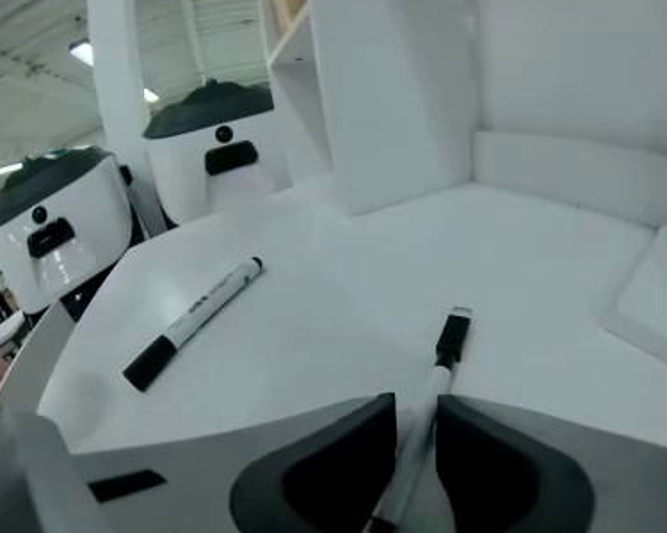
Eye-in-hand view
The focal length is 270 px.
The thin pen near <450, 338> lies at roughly 13.2 centimeters from the camera.
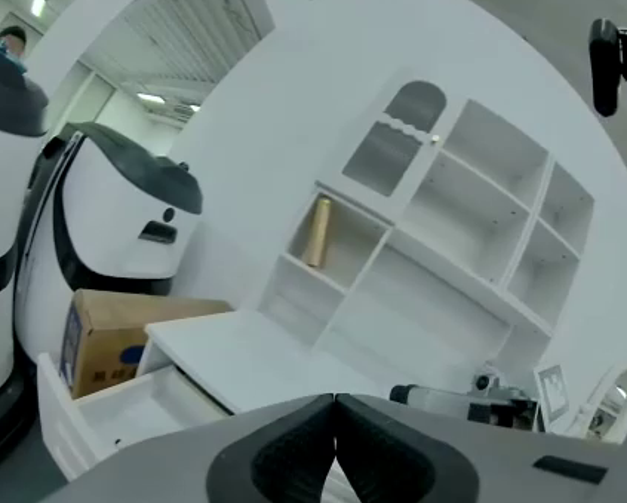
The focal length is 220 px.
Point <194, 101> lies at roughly 359.2 centimeters from the camera.
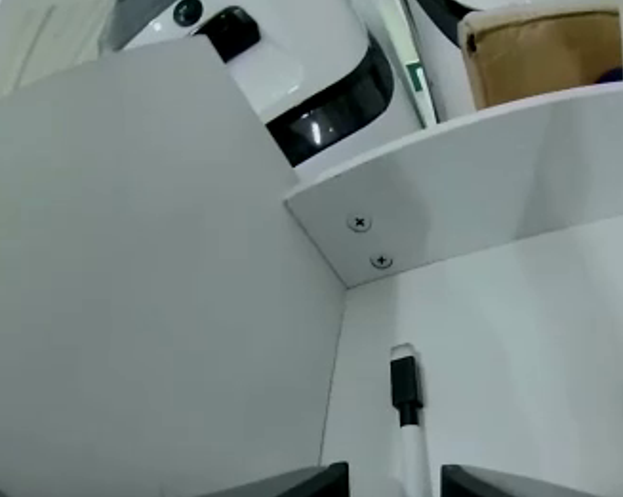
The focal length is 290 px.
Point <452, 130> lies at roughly 13.7 centimeters from the camera.
